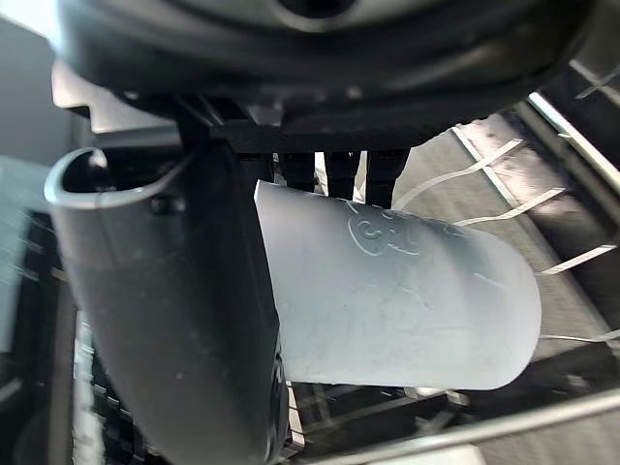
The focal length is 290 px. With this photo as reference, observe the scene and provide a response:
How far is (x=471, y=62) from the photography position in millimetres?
43

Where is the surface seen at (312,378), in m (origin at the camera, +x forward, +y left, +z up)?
(0.082, 0.001, -0.039)

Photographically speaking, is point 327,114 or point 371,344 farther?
point 371,344

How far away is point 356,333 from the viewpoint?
0.087m

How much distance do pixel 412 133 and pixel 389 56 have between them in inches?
1.35

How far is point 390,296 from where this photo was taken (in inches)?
3.65

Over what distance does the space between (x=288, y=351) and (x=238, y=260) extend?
0.037 m

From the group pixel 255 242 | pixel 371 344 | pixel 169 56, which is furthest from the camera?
pixel 371 344

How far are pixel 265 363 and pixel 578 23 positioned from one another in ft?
0.266

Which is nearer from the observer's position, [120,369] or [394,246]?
[120,369]

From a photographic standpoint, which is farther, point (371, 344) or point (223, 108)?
point (371, 344)

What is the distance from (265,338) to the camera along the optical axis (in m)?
0.066

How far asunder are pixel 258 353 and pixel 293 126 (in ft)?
0.152

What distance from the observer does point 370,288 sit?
0.298 feet

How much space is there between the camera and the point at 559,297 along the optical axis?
194 mm

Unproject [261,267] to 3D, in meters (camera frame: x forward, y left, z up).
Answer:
(0.066, 0.012, -0.007)

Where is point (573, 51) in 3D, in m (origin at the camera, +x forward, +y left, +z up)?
(0.046, -0.041, 0.029)

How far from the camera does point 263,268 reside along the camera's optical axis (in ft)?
0.218

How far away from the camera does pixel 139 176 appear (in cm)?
4.8

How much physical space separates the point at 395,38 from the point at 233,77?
24mm

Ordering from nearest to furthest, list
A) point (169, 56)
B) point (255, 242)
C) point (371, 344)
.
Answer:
point (169, 56) → point (255, 242) → point (371, 344)

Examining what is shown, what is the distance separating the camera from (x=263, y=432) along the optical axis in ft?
0.209
